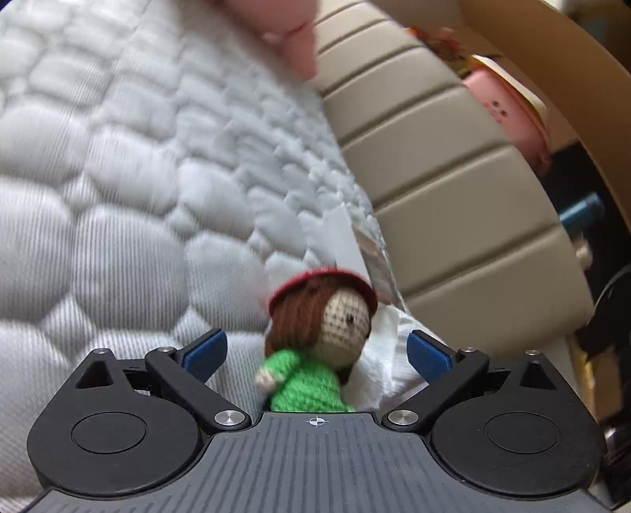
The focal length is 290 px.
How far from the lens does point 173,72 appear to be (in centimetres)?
22.9

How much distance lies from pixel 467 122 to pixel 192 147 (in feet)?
1.758

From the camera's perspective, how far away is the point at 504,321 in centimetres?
41.6

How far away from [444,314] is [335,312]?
381 millimetres

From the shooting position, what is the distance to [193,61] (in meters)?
0.268

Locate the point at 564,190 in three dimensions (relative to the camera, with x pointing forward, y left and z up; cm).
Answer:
(72.9, -86.4, 24.1)

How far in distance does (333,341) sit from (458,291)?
1.274ft

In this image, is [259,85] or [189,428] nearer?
[189,428]

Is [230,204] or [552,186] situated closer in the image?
[230,204]

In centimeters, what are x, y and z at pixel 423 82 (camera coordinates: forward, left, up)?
(56.0, -24.9, 41.0)

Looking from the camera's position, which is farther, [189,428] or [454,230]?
[454,230]

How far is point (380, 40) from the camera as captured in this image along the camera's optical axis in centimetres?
63.9

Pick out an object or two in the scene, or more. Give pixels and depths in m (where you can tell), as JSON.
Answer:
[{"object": "crocheted doll", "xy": [316, 379], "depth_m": 0.155}, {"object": "quilted mattress", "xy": [118, 221], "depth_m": 0.132}, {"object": "crumpled white paper towel", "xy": [391, 355]}]

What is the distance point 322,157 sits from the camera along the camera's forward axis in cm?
46.6

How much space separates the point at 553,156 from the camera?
0.761m

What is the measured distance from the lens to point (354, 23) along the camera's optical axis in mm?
699

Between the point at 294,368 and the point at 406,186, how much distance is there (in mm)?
482

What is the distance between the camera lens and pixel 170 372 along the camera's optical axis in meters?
0.076
